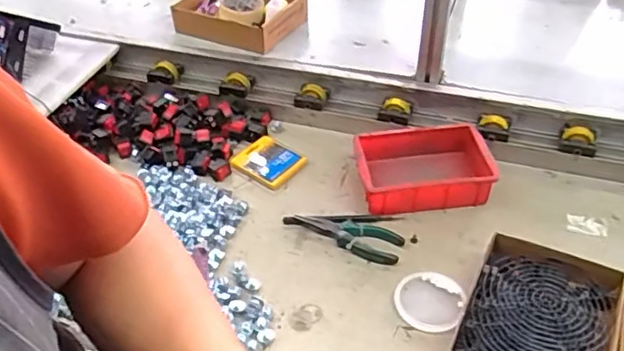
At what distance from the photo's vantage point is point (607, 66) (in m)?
1.44

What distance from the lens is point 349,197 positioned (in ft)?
2.96

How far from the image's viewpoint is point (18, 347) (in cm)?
22.3

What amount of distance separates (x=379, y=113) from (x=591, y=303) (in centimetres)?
45.3

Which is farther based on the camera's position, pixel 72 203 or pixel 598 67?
pixel 598 67

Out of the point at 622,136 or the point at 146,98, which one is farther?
the point at 146,98

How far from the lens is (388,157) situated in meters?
0.95

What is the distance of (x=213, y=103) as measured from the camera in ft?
3.39

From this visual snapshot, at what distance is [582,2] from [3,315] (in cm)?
126.7

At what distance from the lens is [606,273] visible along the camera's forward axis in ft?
2.40

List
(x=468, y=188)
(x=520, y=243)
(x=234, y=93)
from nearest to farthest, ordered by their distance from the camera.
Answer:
(x=520, y=243), (x=468, y=188), (x=234, y=93)

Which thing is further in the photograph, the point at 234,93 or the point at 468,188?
the point at 234,93

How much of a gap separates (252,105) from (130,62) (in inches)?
10.87

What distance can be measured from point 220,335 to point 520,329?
45.7cm

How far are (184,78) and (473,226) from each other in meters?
0.60

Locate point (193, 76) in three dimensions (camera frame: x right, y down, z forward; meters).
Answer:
(-0.226, -0.189, 1.117)

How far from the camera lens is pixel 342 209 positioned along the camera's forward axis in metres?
0.88

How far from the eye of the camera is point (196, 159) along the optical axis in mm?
967

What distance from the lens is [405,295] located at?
0.77 meters

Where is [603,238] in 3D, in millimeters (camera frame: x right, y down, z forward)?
(413, 89, 839)

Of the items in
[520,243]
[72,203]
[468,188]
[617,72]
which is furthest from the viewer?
[617,72]

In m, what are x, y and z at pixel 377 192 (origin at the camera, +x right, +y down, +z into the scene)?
(0.094, 0.025, 0.853)

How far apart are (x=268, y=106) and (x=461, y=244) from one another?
42.7cm
